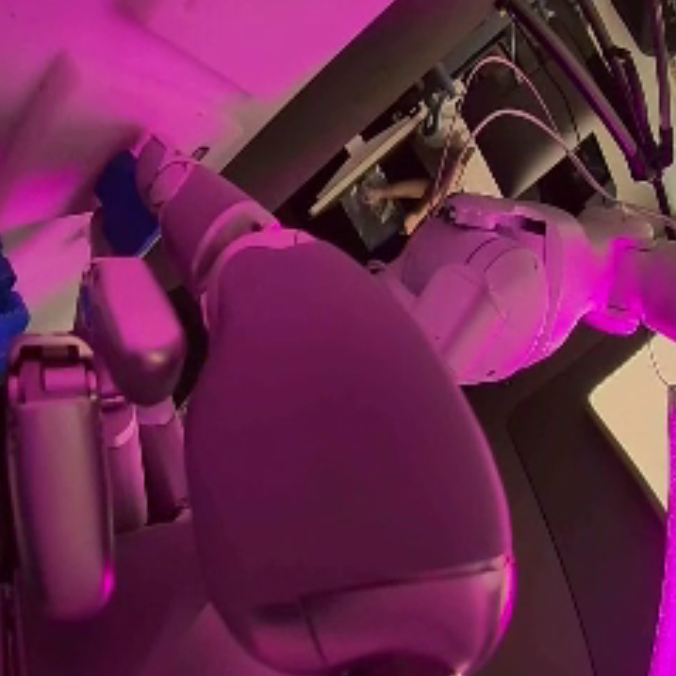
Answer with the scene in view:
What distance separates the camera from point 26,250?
114 millimetres

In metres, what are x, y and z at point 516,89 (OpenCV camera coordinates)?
(0.696, -0.684, 1.258)

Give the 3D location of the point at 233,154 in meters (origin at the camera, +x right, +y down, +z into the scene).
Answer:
(-0.061, -0.091, 0.217)

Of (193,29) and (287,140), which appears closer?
(193,29)

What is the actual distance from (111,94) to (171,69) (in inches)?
1.01

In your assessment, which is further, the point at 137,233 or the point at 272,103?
the point at 272,103

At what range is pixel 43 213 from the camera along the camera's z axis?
0.09 meters

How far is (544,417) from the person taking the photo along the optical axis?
2.42 meters

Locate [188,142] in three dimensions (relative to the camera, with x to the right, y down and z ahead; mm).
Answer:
(-58, -64, 137)

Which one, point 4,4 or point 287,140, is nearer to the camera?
point 4,4

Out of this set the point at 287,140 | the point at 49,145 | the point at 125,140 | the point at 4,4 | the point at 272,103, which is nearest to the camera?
the point at 4,4

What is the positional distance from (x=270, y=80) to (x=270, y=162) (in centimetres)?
17.2

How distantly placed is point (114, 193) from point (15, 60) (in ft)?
0.18

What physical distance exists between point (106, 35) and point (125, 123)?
30 millimetres

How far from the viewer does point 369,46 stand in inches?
9.68

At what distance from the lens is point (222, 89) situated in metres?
0.14

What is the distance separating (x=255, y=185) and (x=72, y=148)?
0.28 metres

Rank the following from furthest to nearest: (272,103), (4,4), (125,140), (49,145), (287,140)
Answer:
(287,140)
(272,103)
(125,140)
(49,145)
(4,4)

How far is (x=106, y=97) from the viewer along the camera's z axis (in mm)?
79

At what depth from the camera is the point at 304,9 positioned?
4.78 inches

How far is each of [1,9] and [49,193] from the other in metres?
0.06

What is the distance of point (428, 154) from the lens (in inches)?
69.82

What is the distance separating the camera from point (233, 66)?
115mm
